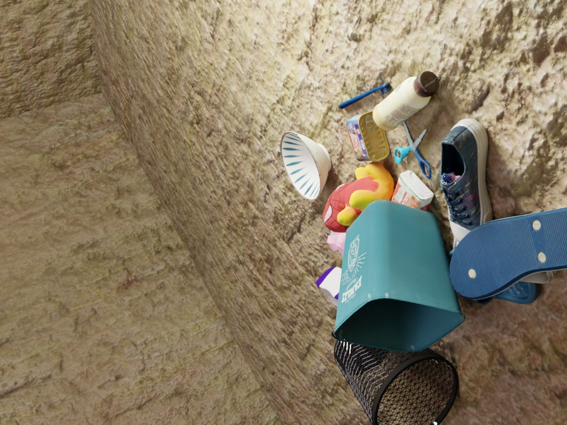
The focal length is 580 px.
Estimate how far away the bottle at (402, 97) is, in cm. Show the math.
Edges: (377, 126), (436, 75)
Actual size across the line of sight ≈ 13.8 cm
Size in pixels = √((436 - 377)² + (126 - 75)²) = 78 px
Distance from the camera = focal length × actual size / size in pixels = 580 × 13.8 / 78 = 102.6 cm
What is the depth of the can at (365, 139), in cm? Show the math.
Edges: (361, 114), (376, 161)
Actual size across the line of sight ≈ 10.0 cm
Size in pixels = √((376 - 361)² + (161 - 114)²) = 49 px
Distance from the camera = focal length × actual size / size in pixels = 580 × 10.0 / 49 = 118.4 cm
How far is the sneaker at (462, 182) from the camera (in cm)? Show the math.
Edges: (460, 120), (467, 233)
Actual size across the line of sight ≈ 19.2 cm
Size in pixels = √((467 - 460)² + (233 - 120)²) = 113 px
Distance from the camera = focal length × actual size / size in pixels = 580 × 19.2 / 113 = 98.5 cm
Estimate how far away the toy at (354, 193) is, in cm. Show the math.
Edges: (323, 220), (389, 172)
Actual size across the line of sight ≈ 17.6 cm
Size in pixels = √((389 - 323)² + (220 - 172)²) = 82 px
Distance from the camera = focal length × actual size / size in pixels = 580 × 17.6 / 82 = 124.5 cm
